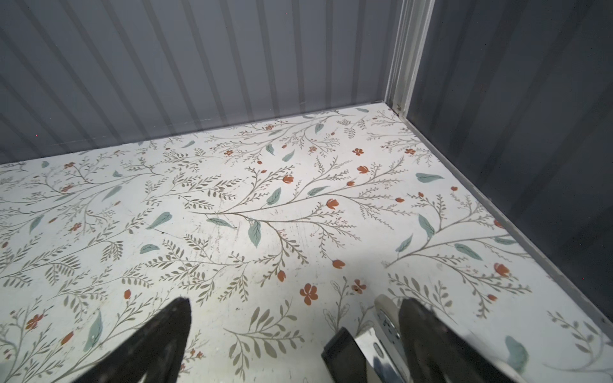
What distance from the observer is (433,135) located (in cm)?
38.4

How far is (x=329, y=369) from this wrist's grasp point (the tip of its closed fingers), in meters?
0.084

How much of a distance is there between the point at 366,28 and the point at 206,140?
34.3 cm

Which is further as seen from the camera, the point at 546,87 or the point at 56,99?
the point at 56,99

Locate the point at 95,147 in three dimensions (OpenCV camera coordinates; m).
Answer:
(-0.429, -0.079, 0.461)

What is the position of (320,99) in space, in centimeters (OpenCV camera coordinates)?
(5.1, -17.1, 44.9)

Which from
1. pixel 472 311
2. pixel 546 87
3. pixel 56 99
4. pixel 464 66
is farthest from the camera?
pixel 56 99

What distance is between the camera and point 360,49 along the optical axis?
398 millimetres

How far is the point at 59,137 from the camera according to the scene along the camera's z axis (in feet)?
1.435

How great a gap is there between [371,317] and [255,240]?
134 millimetres

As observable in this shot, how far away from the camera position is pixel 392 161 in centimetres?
30.7

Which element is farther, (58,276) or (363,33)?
(363,33)

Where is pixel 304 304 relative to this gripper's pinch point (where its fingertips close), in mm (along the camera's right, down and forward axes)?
(8, 47, 97)

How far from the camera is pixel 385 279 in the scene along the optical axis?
19.8 cm

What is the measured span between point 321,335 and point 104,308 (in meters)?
0.208

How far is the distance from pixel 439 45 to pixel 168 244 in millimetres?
472

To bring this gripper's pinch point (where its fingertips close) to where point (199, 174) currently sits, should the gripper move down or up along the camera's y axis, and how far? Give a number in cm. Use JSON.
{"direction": "up", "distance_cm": 6.9}

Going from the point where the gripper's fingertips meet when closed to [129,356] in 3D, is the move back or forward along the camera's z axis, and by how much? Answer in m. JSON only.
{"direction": "back", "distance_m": 0.032}

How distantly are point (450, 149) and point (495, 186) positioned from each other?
0.292ft

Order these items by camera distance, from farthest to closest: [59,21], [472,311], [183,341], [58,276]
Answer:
[59,21], [58,276], [472,311], [183,341]

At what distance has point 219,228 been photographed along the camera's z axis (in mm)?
258

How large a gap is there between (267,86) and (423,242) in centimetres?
36.3

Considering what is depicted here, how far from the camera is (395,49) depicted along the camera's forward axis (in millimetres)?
405

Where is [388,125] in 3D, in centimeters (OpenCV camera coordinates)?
(16.0, -10.0, 37.2)

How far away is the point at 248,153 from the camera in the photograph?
0.358 meters

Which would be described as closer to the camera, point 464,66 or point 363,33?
point 464,66

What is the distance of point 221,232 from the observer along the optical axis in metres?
0.254
